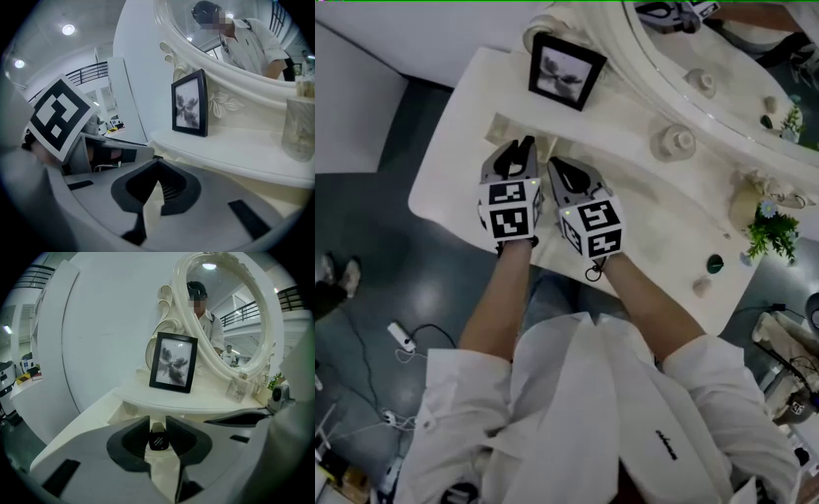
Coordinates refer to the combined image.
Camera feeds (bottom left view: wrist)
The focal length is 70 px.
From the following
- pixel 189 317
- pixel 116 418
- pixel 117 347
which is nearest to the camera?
pixel 116 418

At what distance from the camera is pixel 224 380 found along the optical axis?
22.1cm

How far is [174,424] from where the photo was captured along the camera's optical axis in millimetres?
85

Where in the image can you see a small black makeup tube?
[158, 441]

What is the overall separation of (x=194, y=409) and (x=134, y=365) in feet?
0.88

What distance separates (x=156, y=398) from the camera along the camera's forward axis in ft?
0.54

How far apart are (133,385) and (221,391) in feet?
1.06

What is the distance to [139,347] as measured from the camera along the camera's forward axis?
0.27 m

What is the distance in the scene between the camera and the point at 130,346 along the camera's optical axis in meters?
0.28

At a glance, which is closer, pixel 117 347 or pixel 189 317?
pixel 189 317

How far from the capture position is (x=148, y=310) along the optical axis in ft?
0.70

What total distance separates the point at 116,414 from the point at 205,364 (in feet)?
0.95

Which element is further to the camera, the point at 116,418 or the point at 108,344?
the point at 108,344

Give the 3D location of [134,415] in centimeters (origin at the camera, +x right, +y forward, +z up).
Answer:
(-6.7, 19.4, -10.6)

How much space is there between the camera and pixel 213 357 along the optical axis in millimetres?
199

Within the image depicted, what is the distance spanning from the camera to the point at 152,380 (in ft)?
0.66

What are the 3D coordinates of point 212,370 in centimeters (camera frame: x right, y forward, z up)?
(18.7, 21.8, 2.9)

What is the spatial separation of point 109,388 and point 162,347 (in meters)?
0.36
